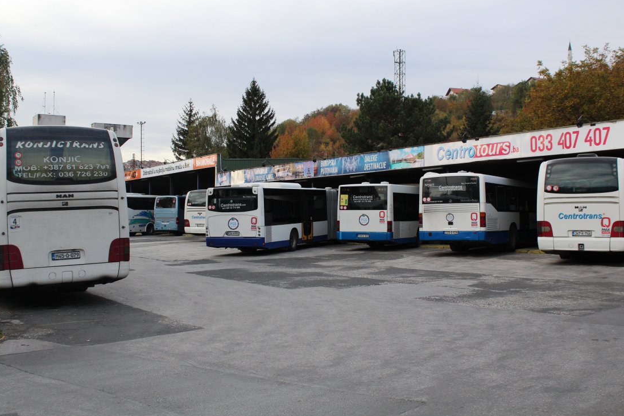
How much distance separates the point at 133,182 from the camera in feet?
200

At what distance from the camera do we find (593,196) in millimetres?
16026

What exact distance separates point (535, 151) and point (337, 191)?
10607 millimetres

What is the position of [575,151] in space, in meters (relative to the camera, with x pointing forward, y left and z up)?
(19.82, -9.04, 1.95)

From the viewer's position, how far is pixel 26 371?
637cm

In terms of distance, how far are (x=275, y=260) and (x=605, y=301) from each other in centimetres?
1201

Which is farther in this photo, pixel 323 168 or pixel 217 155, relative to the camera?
pixel 217 155

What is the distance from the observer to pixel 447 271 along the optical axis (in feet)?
52.6

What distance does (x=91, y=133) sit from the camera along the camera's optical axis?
10.6m

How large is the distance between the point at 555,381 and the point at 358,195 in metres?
18.4

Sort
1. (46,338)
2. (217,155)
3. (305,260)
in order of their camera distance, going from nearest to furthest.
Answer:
(46,338) < (305,260) < (217,155)

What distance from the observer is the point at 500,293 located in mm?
11717

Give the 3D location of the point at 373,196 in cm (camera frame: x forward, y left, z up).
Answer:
(2360, -251, 47)

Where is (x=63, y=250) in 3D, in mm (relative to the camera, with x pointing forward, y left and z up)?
(10294, 4425, -749)

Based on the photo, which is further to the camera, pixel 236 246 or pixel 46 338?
pixel 236 246

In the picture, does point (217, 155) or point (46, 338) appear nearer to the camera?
point (46, 338)

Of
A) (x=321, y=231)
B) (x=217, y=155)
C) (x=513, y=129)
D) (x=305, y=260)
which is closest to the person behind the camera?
(x=305, y=260)

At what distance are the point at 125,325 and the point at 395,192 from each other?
1615 centimetres

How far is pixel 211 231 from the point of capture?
2306 centimetres

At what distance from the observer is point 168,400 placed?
5.26 meters

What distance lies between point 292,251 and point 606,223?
42.0ft

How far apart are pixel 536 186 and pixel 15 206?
22.8 metres

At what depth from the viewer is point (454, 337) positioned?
7.81 metres
